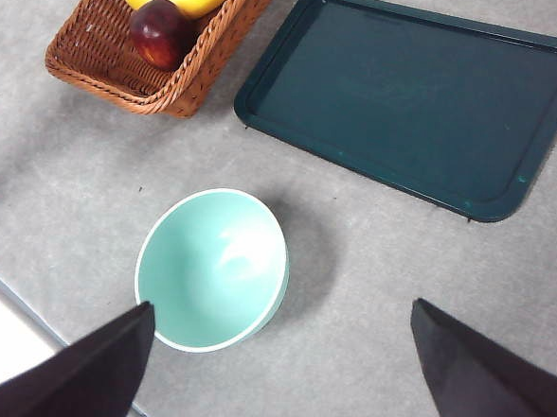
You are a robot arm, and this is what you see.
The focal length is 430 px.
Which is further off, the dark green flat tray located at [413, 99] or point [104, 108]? point [104, 108]
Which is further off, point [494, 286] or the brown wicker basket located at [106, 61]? brown wicker basket located at [106, 61]
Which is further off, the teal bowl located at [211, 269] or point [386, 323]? teal bowl located at [211, 269]
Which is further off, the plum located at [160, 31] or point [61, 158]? point [61, 158]
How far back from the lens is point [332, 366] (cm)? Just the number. 30.9
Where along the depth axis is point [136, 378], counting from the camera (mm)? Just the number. 110
